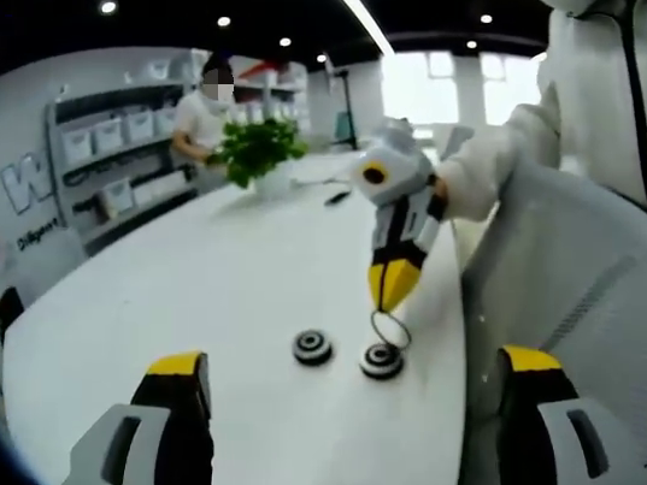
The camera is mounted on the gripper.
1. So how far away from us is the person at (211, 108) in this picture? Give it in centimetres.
I'd say 135.8 cm.
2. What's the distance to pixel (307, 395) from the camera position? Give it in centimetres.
I'd say 21.9 cm.
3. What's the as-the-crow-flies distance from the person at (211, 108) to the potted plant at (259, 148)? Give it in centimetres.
Around 92.4 cm, point to point.
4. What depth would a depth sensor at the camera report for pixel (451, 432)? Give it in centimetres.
Its depth is about 15.1 cm.
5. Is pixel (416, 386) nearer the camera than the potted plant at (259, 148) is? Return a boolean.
true
